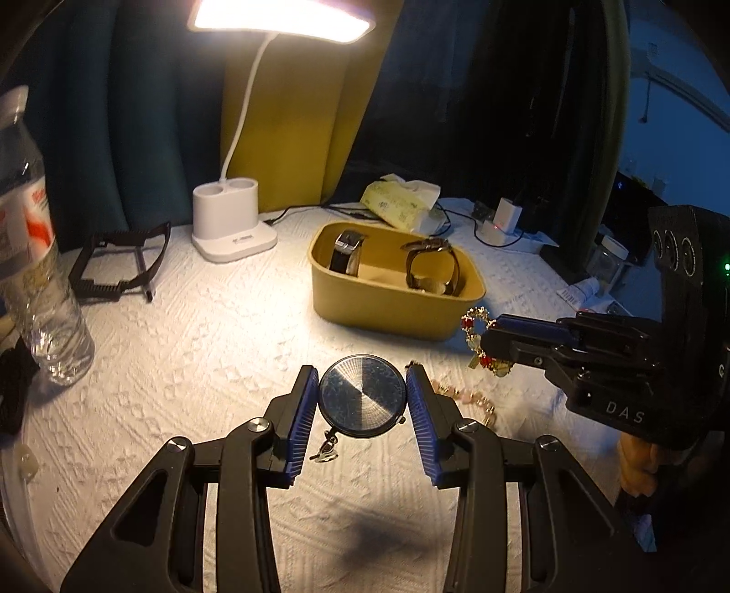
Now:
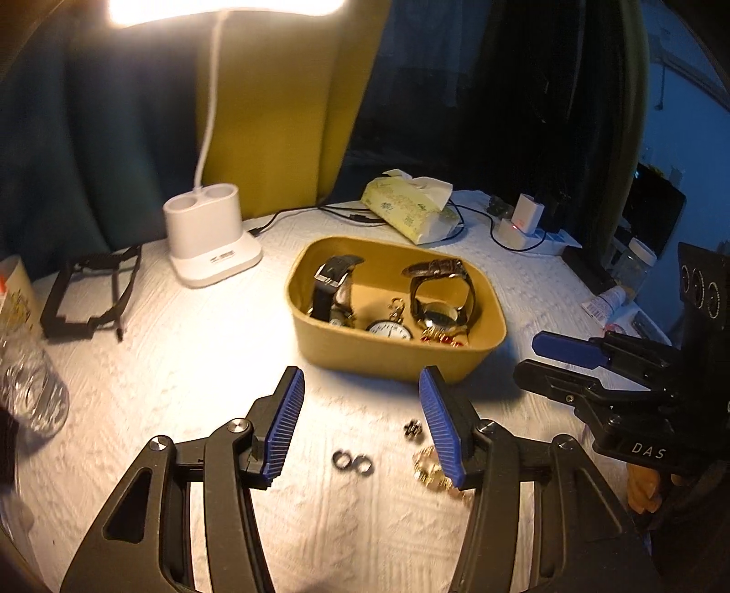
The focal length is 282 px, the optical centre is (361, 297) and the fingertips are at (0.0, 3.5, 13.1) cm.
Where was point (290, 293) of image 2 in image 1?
[312, 254]
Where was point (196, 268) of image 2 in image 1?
[220, 246]
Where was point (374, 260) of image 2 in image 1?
[376, 242]
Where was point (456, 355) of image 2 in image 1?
[446, 304]
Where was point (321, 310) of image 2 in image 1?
[338, 267]
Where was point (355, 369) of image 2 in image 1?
[362, 323]
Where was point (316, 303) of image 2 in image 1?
[334, 262]
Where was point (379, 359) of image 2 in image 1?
[383, 312]
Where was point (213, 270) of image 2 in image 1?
[235, 248]
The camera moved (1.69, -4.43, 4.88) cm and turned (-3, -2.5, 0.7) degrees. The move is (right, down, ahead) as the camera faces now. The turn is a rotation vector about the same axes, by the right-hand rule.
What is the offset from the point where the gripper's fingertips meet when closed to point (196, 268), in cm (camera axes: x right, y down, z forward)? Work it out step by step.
Same point in image 1: (220, 246)
Lens distortion: too large to triangulate
Estimated depth ≈ 26.0 cm
Right of the camera ≈ -17.4 cm
Down from the camera ≈ -3.1 cm
From the fingertips = (right, down, depth) - fingertips = (-17.4, -3.1, 26.0) - (0.0, 3.5, 13.1) = (-17.4, -6.6, 12.9) cm
Would closing now pinch that exact spot? no
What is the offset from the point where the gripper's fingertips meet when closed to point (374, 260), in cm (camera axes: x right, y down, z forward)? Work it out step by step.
Same point in image 1: (376, 242)
Lens distortion: small
Without the rotation = (376, 242) rotated by (3, 2.5, -0.7) degrees = (388, 226)
Parallax in y = 226 - 260 = -34 px
Pixels from centre = 226 - 297 = -71 px
Depth = (focal length * move down - pixels from centre * move ahead) / parallax = (282 * (-4.43) - (-71) * 4.88) / (-34) = (-1249.26 - (-346.48)) / (-34) = -902.78 / (-34) = 26.6 cm
Right of the camera = (x - centre x) * depth / focal length = (374 - 361) * 26.6 / 282 = 1.2 cm
Down from the camera = (y - centre y) * depth / focal length = (260 - 297) * 26.6 / 282 = -3.5 cm
From the fingertips = (right, down, depth) - fingertips = (1.2, -3.5, 26.6) - (0.0, 3.5, 13.1) = (1.2, -7.0, 13.5) cm
Would closing now pinch that exact spot? no
